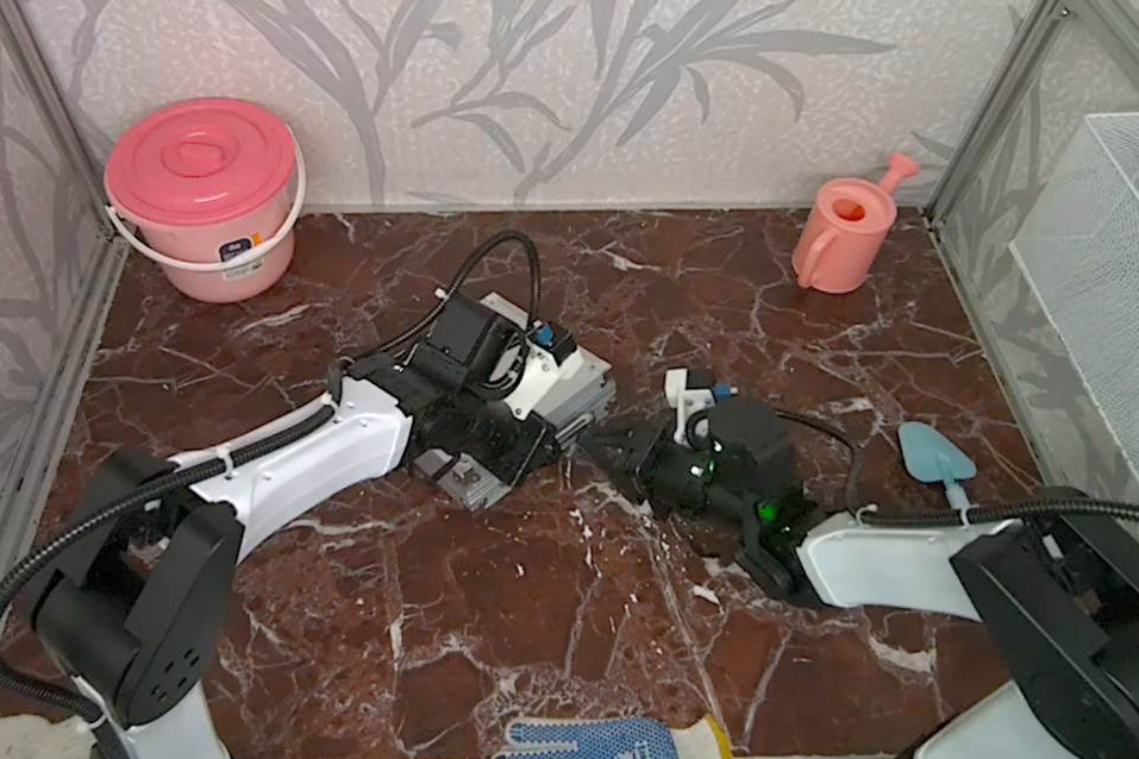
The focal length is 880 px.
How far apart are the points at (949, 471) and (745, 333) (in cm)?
27.2
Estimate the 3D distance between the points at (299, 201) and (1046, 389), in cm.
94.0
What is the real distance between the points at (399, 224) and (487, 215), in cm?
12.6
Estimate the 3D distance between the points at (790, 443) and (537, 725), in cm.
35.7
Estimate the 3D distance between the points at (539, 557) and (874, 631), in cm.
33.7
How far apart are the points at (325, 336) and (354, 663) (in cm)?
40.2
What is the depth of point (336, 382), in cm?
62.0
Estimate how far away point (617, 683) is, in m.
0.837
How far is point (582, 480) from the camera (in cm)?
97.3
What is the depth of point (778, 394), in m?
1.045
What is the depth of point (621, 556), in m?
0.918
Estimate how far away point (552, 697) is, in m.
0.828
